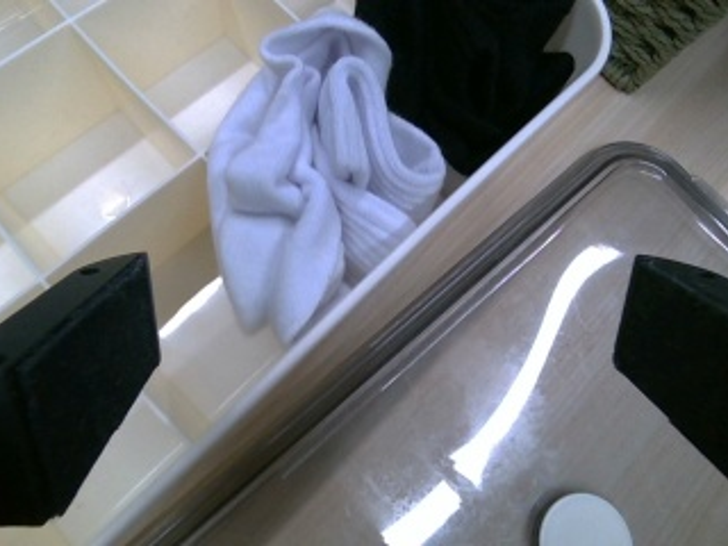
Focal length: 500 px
In the real scene, point [640, 312] and the white sock at [326, 171] are separated by 0.082 m, point to point.
The white sock at [326, 171] has a depth from the camera of 0.134 m.
The camera sees point [503, 42] at a depth of 0.141 m.
Relative to the camera, point [96, 485] sits at a depth of 0.166 m.
The z-distance from the camera to point [123, 451] is 0.169 m.
Along the camera's viewing axis, point [640, 312] is 0.088 m out.
Out of point [381, 142] and point [180, 180], closest to the camera is point [381, 142].
